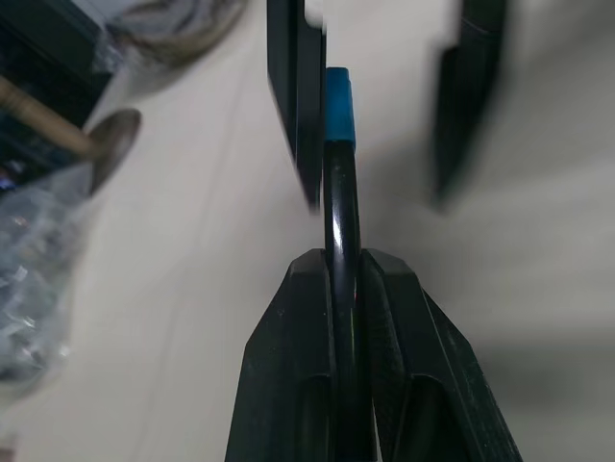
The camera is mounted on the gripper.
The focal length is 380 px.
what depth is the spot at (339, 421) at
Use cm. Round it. Roughly 7 cm
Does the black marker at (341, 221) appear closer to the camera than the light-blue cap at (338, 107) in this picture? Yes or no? Yes
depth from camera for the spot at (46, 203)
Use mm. Roughly 384 mm
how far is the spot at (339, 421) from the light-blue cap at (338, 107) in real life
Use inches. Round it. Roughly 3 in
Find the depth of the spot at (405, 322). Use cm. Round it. Roughly 7 cm
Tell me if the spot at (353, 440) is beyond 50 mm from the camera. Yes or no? Yes
